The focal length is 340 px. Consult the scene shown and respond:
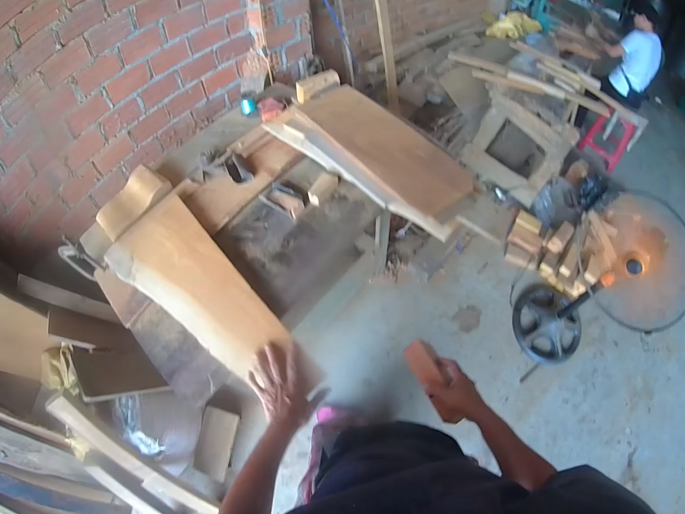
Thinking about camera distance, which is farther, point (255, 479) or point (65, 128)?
point (65, 128)

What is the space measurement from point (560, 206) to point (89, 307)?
2298 millimetres

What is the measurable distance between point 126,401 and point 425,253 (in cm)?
135.6

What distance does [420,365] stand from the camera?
60.9cm

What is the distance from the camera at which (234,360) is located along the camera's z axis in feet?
2.065

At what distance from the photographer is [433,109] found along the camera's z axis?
1.720 meters

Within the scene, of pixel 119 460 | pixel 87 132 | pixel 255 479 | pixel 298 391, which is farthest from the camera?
pixel 87 132

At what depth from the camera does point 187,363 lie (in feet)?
2.069

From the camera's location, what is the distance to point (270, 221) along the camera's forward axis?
2.611 ft

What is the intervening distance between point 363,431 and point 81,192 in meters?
1.233

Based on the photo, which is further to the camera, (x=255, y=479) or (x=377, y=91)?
(x=377, y=91)

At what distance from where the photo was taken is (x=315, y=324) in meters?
1.351

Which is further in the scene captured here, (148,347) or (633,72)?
(633,72)

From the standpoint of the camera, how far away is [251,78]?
1.270 metres

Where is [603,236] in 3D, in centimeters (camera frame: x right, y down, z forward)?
(144.4, -12.1, 147.3)

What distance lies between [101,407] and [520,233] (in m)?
1.875

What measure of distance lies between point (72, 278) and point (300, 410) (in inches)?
40.63

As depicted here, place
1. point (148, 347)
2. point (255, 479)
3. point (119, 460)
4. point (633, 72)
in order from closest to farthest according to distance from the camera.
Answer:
point (255, 479)
point (148, 347)
point (119, 460)
point (633, 72)

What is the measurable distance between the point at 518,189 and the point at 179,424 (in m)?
1.937

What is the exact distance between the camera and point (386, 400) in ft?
4.035

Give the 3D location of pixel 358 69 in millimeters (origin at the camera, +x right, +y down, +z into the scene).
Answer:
(76, -1065, 1714)

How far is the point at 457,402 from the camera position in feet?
1.627

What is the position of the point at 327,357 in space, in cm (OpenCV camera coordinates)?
(-6.4, 40.2, 131.7)
